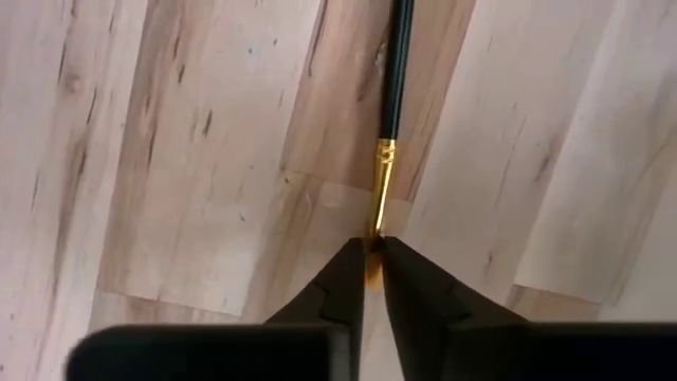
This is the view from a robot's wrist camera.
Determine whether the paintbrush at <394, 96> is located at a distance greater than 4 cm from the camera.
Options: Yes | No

Yes

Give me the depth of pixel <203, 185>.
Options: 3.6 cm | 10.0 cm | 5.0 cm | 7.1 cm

10.0 cm

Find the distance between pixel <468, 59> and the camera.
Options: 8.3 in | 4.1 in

4.1 in

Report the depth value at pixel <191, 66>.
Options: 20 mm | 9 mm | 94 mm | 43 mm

94 mm

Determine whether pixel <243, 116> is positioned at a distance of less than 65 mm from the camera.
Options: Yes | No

No

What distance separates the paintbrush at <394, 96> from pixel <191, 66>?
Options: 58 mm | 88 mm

58 mm

